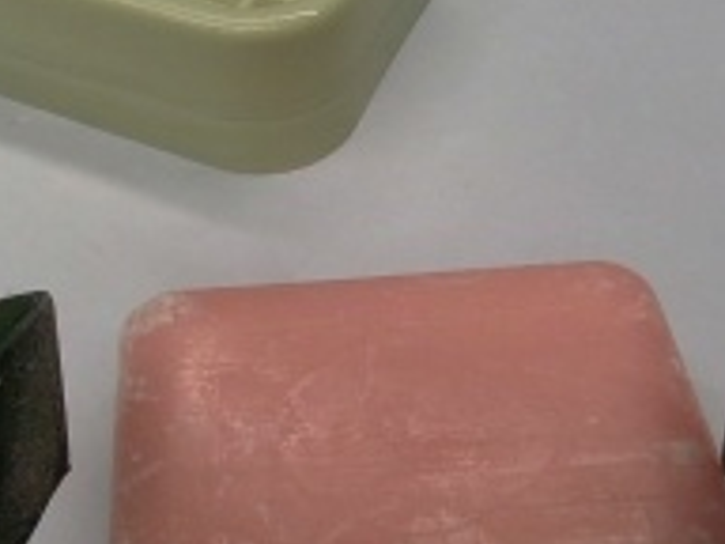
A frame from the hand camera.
**Question:** closest to cam between the spot at (617, 47) and the spot at (405, 406)?
**Answer:** The spot at (405, 406).

**Question:** closest to cam between the spot at (375, 542) and the spot at (39, 43)?
**Answer:** The spot at (375, 542).

**Question:** closest to cam between the spot at (402, 477) and the spot at (353, 9)?
**Answer:** The spot at (402, 477).

